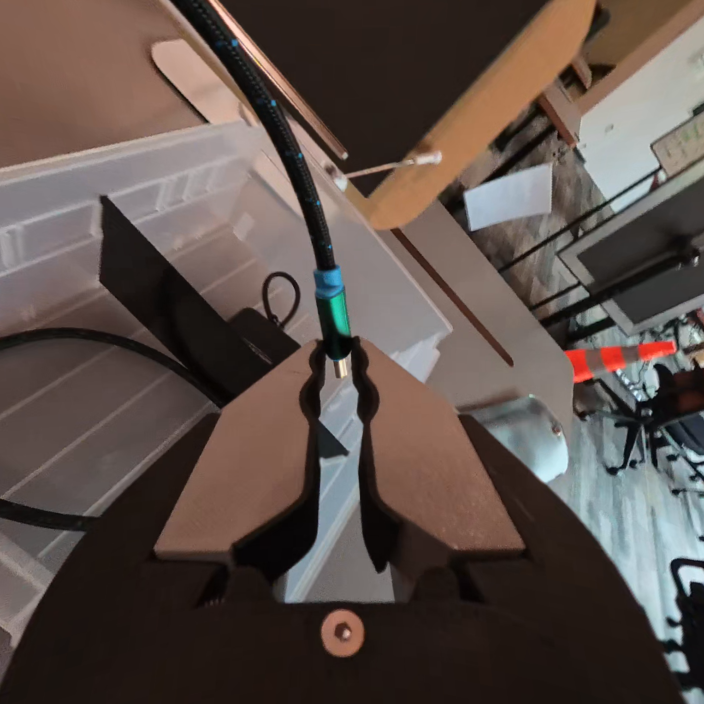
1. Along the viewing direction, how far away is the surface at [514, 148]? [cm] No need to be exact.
About 376 centimeters from the camera.
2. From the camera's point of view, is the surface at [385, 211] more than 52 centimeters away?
no
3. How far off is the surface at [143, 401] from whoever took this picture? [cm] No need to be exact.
Looks like 24 centimeters.
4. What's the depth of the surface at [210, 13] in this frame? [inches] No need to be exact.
Close to 3 inches.
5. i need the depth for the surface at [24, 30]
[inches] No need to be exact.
The camera is 12 inches from the surface at [24, 30].
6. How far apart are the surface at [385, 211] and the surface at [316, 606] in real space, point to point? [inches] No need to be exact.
Around 13 inches, point to point.
